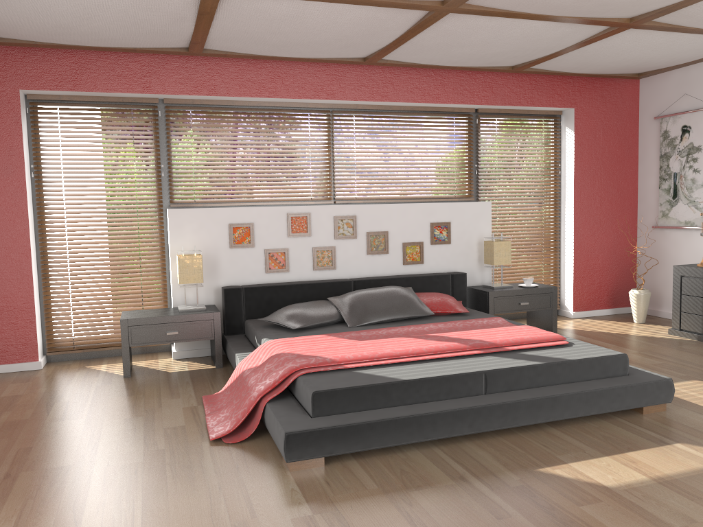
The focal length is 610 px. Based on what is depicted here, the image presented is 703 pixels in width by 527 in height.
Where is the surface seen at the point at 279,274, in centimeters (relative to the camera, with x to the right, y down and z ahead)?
(-60, 9, 510)

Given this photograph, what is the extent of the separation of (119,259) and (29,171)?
935 mm

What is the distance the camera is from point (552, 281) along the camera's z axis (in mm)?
6315

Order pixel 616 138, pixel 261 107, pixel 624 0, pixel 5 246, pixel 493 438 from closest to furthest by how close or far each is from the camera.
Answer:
pixel 493 438 < pixel 624 0 < pixel 5 246 < pixel 261 107 < pixel 616 138

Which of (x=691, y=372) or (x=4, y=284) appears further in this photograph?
(x=4, y=284)

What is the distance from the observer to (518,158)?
6.13 meters

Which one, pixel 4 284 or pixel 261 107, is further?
pixel 261 107

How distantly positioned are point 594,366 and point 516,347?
1.42 feet

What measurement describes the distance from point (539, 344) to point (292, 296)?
2.09 metres

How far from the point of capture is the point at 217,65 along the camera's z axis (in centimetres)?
491

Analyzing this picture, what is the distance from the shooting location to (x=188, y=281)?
4.58m

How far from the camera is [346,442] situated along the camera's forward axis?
276 centimetres

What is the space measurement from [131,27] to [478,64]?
2.82 meters

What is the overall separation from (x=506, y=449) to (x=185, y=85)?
3.66 metres

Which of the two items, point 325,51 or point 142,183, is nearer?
point 325,51

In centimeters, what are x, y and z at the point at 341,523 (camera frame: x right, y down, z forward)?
(-4, 96, 225)

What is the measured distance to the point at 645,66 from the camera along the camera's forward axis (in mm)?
5315

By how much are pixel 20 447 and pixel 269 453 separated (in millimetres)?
1291

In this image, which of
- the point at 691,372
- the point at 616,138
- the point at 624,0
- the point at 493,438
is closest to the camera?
the point at 493,438

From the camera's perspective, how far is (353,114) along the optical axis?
555cm

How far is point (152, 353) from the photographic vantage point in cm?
511

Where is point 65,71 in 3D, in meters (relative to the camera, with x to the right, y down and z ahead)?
(-2.15, -1.44, 4.57)

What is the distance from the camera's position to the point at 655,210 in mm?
6133
